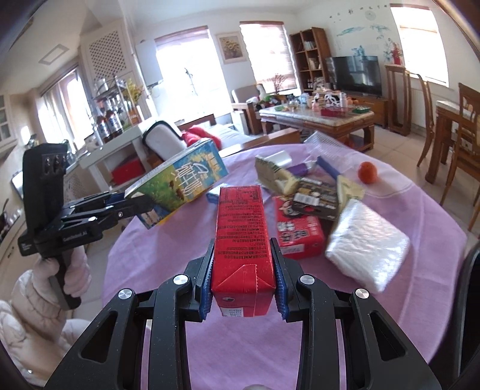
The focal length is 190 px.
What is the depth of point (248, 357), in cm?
13.1
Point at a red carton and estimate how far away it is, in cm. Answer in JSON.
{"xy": [241, 240], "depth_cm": 10.1}
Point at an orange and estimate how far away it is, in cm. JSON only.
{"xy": [367, 172], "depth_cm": 27.0}
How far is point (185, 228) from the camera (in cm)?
31.2
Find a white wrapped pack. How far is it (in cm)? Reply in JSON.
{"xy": [367, 247], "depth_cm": 15.1}
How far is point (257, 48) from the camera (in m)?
2.88
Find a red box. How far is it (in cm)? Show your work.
Pixel: (298, 231)
Endpoints: (276, 229), (321, 225)
Apparent size = sqrt((321 - 276)**2 + (229 - 225)**2) = 45 px
True size ~ 5.2 cm
Distance = focal length * true size / apparent size = 190 * 5.2 / 45 = 22.0 cm
